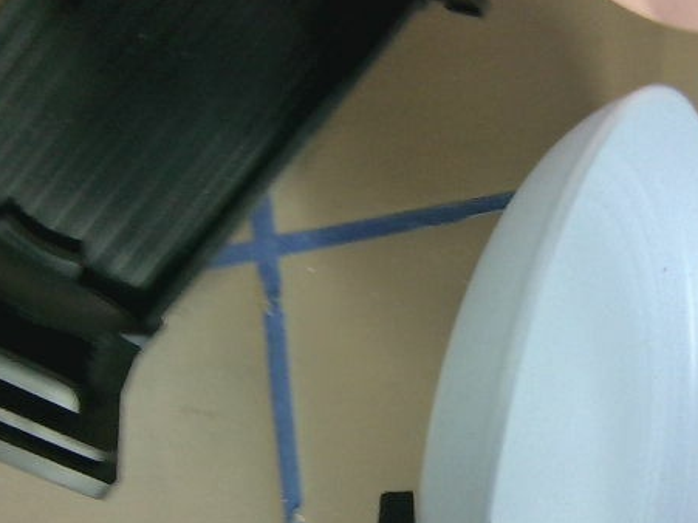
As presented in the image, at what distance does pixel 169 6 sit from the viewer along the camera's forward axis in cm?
25.0

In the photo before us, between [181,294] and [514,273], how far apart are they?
0.629ft

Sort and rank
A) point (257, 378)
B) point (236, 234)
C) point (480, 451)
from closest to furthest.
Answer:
1. point (480, 451)
2. point (236, 234)
3. point (257, 378)

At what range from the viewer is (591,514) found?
0.244 m

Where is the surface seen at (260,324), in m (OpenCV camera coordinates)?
(-0.039, 0.028, 0.320)

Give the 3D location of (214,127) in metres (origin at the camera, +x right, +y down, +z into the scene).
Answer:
(-0.050, -0.050, 0.269)

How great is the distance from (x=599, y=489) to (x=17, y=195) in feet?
0.748

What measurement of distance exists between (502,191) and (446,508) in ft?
0.781

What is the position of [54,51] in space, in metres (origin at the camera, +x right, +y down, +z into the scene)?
(-0.098, -0.070, 0.245)

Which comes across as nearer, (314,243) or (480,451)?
(480,451)

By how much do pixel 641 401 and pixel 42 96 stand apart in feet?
0.755

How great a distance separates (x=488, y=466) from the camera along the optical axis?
0.116 meters

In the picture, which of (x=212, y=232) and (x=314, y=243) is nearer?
(x=212, y=232)

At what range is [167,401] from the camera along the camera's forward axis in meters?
0.318

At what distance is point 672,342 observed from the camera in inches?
9.39

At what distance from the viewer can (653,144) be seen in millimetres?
191

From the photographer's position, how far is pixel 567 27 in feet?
1.049

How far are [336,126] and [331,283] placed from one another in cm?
7.1

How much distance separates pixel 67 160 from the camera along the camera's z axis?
25.8 centimetres

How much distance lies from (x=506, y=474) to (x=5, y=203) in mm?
193

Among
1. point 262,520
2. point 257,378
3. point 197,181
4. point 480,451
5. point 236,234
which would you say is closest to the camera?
point 480,451

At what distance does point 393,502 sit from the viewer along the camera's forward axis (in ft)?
0.496
